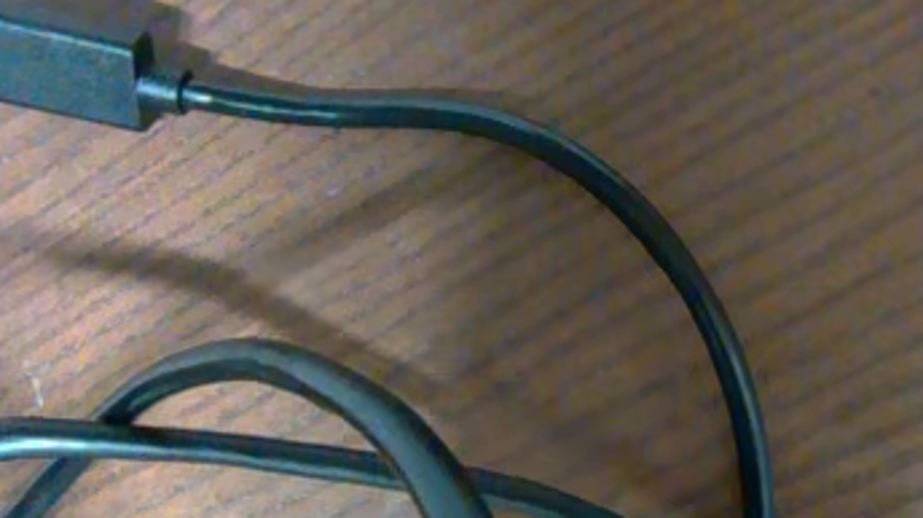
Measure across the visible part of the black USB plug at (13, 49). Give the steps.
Physical span ≈ 1.6 cm
Endpoints: (2, 101), (23, 4)
Span in the image = √((23 - 2)² + (101 - 4)²) = 99 px
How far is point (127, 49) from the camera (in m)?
0.125
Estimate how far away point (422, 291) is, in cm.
13.3
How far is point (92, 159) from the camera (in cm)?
13.9
